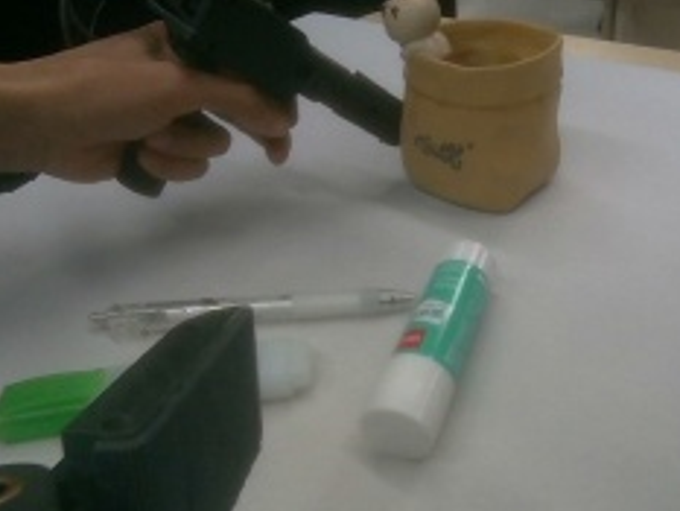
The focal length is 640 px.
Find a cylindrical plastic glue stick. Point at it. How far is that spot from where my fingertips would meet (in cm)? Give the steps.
Where the fingertips would meet: pixel (474, 338), depth ≈ 11.2 cm
Cylindrical plastic glue stick: pixel (407, 410), depth ≈ 20.1 cm
Ahead = object depth − fingertip depth = 20.1 − 11.2 = 8.9 cm
Right of the fingertips ≈ -1.4 cm
Down from the fingertips ≈ 2.8 cm
Total distance = √(ahead² + right² + down²) = √(8.9² + (-1.4)² + 2.8²) = 9.4 cm
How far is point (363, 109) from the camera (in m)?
0.316
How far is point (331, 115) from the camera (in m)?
0.446
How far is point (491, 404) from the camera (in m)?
0.230
